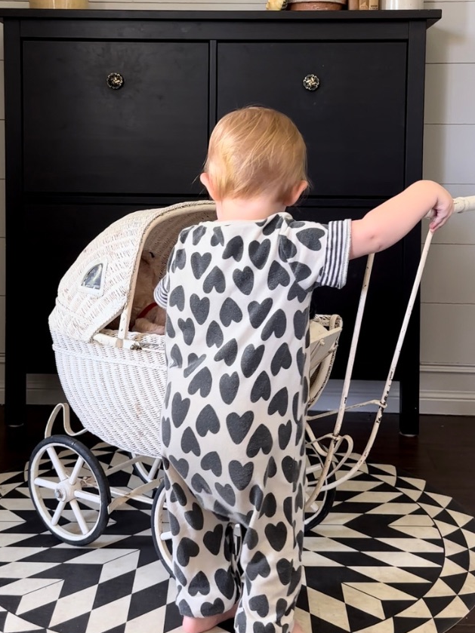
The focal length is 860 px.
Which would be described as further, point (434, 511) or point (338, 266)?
point (434, 511)

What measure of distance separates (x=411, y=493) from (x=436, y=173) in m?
1.29

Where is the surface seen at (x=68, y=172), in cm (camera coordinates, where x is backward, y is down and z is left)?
(-283, -48, 56)

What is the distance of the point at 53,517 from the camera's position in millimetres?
2034

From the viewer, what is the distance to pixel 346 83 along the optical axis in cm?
276

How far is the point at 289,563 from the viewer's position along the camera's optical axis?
1518mm

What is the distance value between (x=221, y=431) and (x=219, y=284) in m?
0.25

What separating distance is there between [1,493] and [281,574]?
3.54ft

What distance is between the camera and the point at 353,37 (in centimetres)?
274

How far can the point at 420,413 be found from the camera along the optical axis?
3.22 meters

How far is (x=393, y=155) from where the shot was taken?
2.79 m

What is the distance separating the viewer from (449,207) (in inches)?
59.8

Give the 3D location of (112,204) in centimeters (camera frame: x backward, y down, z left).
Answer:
(-284, -37, 41)

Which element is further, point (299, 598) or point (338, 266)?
point (299, 598)

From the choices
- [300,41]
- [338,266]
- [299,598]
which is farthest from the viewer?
[300,41]

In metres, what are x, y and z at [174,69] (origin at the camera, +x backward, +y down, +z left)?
(-2.77, -0.80, 0.21)

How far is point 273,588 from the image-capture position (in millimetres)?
1499

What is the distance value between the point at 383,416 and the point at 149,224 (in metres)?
1.59

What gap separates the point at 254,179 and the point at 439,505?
1.18m

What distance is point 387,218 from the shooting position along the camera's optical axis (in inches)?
56.7

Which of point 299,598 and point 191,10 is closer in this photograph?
point 299,598

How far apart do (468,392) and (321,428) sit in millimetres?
660

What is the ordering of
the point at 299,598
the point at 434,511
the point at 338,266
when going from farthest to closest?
the point at 434,511
the point at 299,598
the point at 338,266
